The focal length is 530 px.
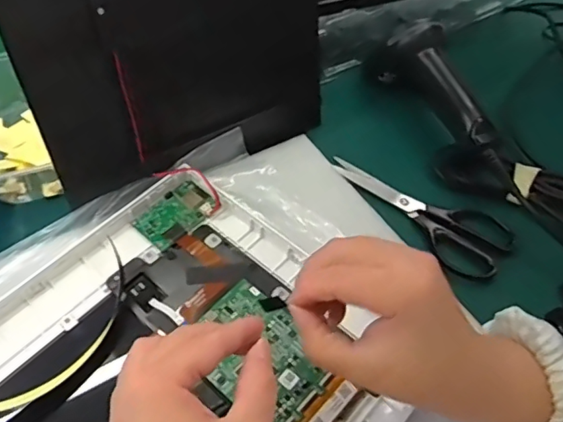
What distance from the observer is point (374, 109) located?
546 millimetres

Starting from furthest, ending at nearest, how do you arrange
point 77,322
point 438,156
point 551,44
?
point 551,44 > point 438,156 > point 77,322

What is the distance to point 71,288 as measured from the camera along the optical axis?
38.4 cm

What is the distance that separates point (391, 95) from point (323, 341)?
342mm

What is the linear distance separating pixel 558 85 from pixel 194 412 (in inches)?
22.29

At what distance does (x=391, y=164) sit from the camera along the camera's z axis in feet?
1.716

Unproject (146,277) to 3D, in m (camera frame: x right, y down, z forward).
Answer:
(-0.100, 0.050, 0.391)

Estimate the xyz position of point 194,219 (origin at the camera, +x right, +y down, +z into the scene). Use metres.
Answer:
(-0.070, 0.007, 0.424)

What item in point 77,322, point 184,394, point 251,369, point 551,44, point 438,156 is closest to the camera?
point 184,394

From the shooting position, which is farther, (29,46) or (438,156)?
(438,156)

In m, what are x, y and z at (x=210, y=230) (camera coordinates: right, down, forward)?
(-0.056, 0.015, 0.419)

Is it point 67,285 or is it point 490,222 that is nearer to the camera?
point 67,285

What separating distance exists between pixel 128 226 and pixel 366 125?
0.868 feet

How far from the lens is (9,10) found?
1.031 ft

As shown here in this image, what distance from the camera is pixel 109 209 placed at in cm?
42.6

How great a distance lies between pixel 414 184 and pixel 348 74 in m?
0.144

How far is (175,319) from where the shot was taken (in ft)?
1.193

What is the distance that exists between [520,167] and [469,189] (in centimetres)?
5.4

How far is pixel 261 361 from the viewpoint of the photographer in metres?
0.238

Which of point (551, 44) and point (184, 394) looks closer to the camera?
point (184, 394)

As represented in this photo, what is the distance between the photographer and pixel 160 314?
36.9cm

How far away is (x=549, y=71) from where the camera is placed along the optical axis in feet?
1.999

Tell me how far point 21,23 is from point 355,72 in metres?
0.342
